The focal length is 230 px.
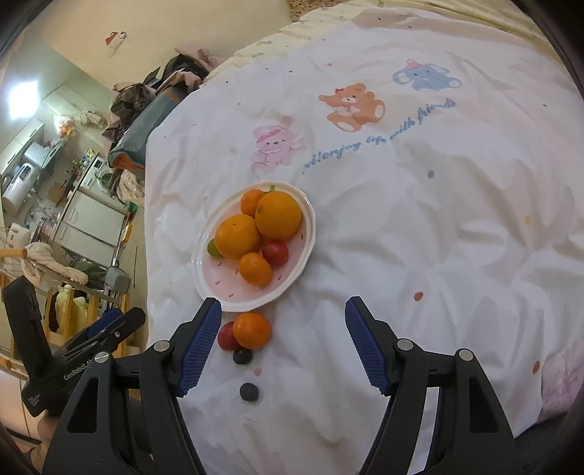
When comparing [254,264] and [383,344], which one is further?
[254,264]

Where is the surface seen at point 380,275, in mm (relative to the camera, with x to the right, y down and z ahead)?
(95, 32, 205)

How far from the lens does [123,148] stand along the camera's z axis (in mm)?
452

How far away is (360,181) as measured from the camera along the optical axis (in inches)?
10.17

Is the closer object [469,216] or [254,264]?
[469,216]

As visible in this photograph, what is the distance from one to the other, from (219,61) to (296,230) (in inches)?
53.21

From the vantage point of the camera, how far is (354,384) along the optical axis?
0.535 ft

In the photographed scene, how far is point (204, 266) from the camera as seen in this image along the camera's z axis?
329 millimetres

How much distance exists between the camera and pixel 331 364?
18.9 cm

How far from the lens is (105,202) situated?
203.0 centimetres

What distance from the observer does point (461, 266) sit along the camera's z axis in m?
0.162

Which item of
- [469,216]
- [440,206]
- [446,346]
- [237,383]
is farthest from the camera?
[237,383]

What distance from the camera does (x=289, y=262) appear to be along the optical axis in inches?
10.90

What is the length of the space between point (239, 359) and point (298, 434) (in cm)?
11.3

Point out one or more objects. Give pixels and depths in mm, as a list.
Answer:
- pink-and-white oval plate (222,292): 297 mm
- red tomato (275,252): 272 mm
- loose mandarin (252,330): 228 mm

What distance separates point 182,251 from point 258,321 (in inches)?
8.56

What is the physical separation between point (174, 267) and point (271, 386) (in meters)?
0.266

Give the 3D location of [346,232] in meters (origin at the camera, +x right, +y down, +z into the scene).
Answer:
(0.071, -0.012, 0.244)
